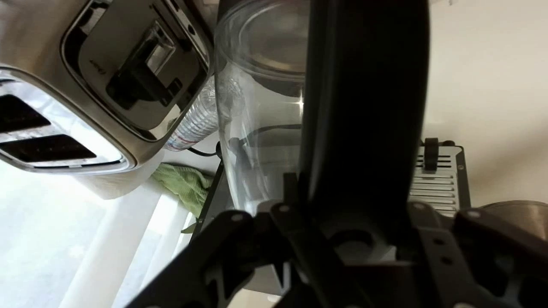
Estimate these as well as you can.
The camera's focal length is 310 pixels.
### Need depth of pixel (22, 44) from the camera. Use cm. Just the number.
21.9

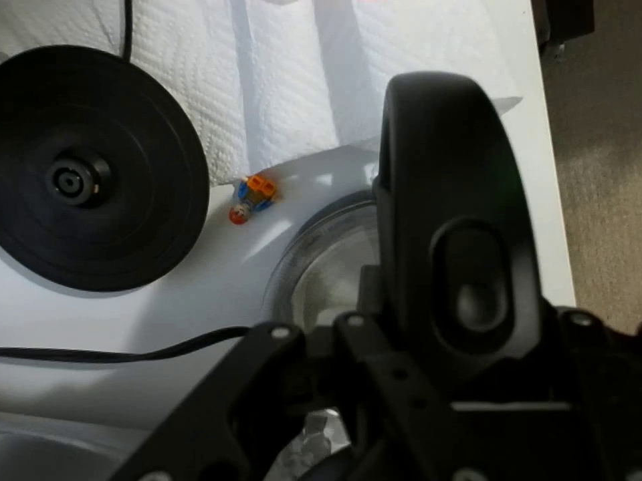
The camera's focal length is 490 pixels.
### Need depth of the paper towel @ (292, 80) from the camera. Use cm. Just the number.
27.0

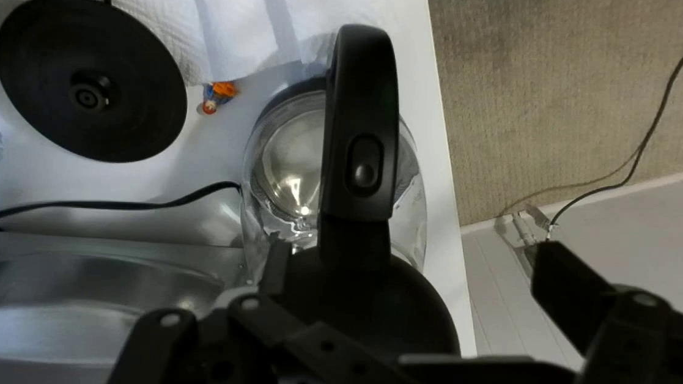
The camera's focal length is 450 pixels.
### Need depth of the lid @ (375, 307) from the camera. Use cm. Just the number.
22.0

